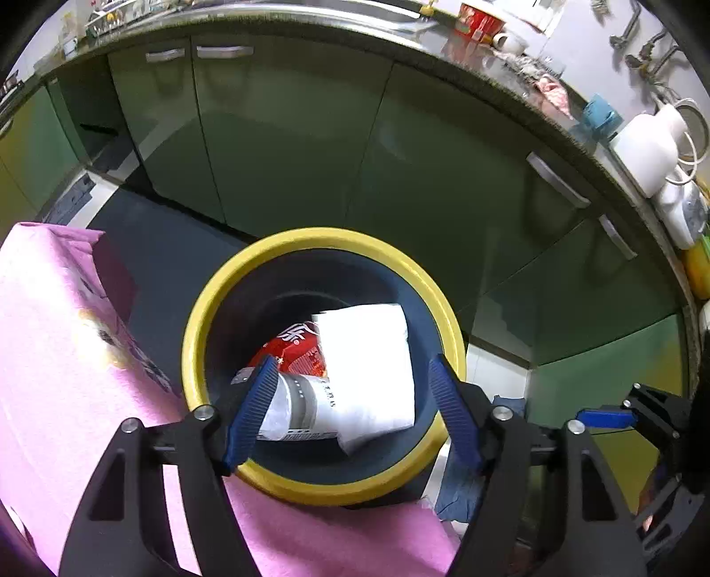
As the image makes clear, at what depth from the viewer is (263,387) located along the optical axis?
98 millimetres

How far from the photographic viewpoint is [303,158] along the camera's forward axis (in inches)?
19.72

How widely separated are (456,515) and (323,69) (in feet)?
4.166

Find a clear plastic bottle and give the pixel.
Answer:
[297,413]

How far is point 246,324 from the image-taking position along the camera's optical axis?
24.9cm

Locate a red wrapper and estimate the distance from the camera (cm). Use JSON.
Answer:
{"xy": [295, 351], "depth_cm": 28.0}

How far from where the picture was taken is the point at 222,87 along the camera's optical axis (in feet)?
1.241

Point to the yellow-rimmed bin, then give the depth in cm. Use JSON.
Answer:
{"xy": [249, 271], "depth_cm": 22.2}

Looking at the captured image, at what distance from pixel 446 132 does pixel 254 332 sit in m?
0.380

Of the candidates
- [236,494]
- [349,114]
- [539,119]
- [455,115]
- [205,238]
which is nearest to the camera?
[236,494]

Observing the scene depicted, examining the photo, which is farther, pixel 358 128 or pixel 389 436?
pixel 358 128

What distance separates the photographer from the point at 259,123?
1.472ft

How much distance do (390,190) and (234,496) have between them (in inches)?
20.17

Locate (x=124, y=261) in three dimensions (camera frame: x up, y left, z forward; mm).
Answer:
(117, 909, 801)

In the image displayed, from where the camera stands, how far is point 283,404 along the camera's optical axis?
7.41 inches

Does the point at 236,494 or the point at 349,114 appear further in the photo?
the point at 349,114

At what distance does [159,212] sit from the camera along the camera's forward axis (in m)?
0.906

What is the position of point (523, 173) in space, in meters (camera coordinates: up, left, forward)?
(0.185, -0.271, 0.341)

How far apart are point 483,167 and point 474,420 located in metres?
0.418

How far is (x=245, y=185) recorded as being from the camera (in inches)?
25.33
